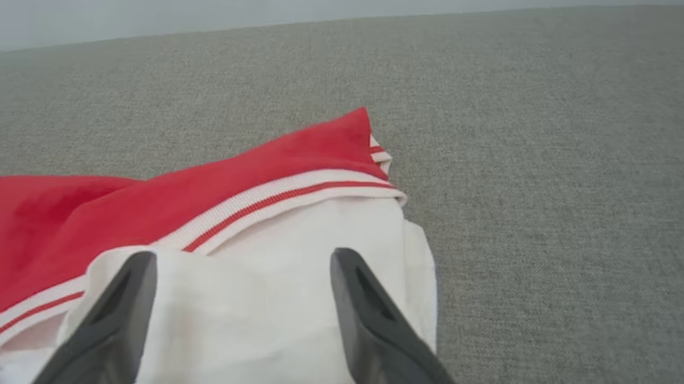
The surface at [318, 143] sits 18.6 centimeters from the camera.
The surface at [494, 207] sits 19.6 centimeters from the camera.
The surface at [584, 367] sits 15.0 centimeters from the camera.
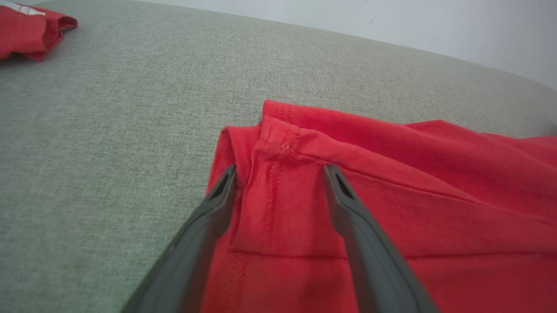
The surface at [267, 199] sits 10.6 centimeters from the camera.
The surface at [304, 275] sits 9.6 centimeters from the camera.
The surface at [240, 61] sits 19.5 centimeters from the camera.
